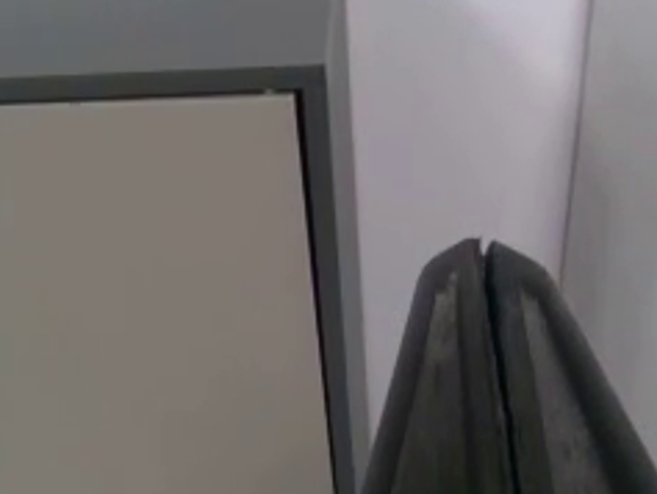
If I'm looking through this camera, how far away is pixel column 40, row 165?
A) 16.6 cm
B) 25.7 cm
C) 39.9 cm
C
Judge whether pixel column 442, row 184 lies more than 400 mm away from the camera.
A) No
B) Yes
B
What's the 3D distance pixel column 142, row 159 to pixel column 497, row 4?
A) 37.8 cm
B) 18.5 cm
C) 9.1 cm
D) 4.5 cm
A
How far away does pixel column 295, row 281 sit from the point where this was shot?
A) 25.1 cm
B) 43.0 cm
B
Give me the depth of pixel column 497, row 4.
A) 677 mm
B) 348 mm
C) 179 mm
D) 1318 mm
A
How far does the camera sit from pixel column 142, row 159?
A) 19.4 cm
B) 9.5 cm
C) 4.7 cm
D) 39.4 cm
D
